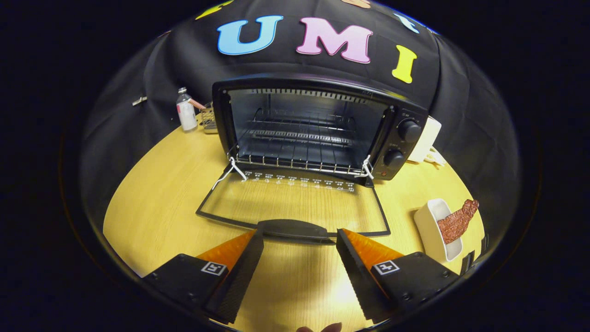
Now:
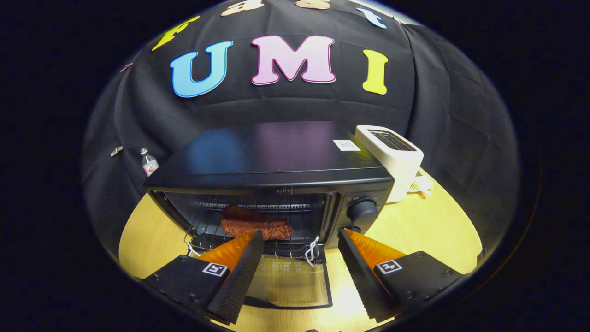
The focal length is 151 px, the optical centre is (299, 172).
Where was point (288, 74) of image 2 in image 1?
[329, 49]
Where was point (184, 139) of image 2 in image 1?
hidden
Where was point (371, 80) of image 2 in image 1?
[400, 69]
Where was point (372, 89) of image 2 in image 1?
[400, 76]
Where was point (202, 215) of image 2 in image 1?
[246, 139]
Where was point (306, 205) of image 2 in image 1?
[347, 141]
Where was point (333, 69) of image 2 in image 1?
[368, 54]
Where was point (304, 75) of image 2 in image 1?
[343, 54]
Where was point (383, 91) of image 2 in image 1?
[409, 81]
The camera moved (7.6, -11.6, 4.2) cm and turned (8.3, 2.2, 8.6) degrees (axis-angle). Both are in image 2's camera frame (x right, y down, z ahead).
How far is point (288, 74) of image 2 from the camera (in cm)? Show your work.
Match in image 1: (329, 49)
Lens distortion: too large to triangulate
Depth: about 48.8 cm
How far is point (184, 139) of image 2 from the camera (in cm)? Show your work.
Match in image 1: hidden, so can't triangulate
Depth: about 54.8 cm
